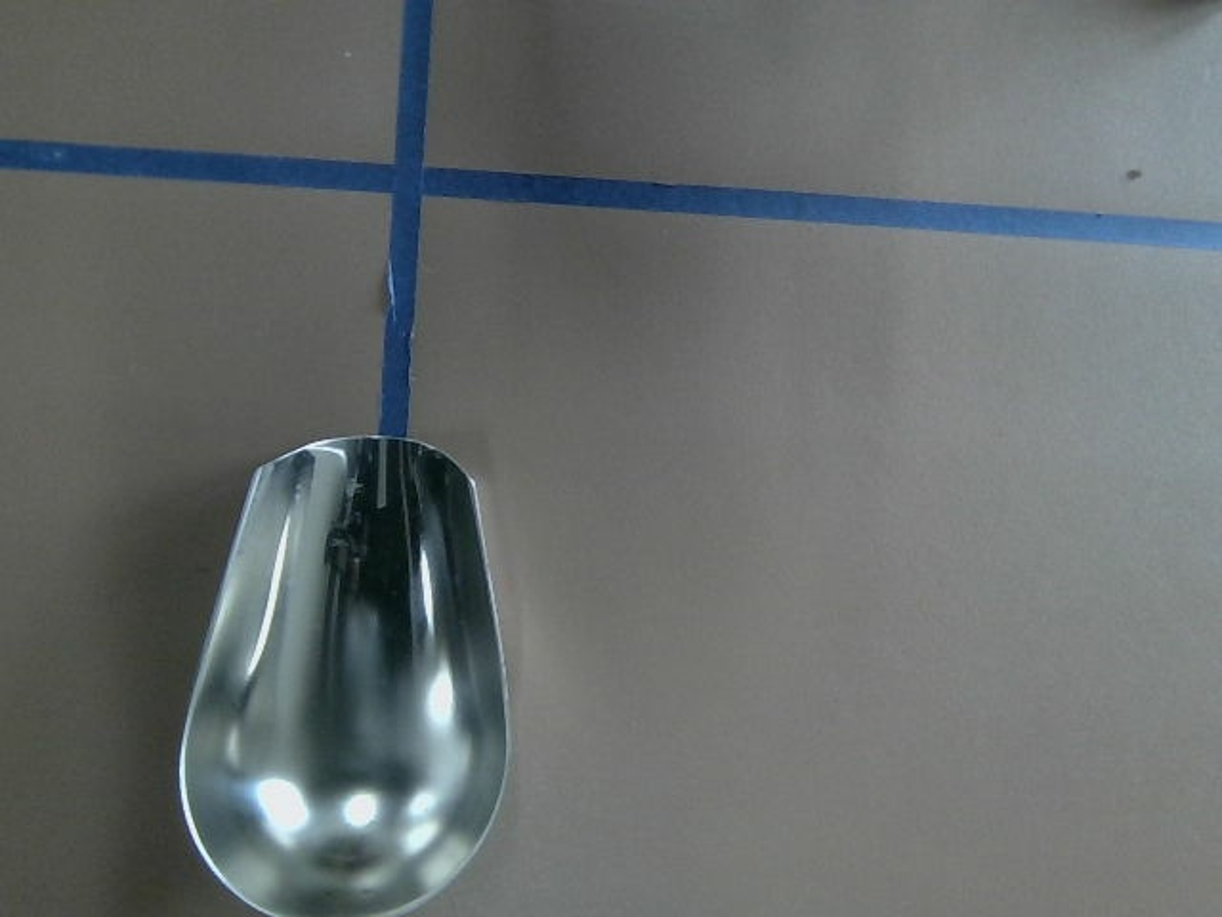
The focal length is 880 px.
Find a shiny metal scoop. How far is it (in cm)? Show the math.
Pixel: (346, 744)
Edge pixels: (199, 677), (503, 677)
Span in the image = 503 − 199 = 304 px
Real span ≈ 9.4 cm
Depth = focal length × real span ÷ span in the image = 880 × 9.4 ÷ 304 = 27.2 cm
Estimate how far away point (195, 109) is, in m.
0.303
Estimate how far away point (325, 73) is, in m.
0.305
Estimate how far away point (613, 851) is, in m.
0.312
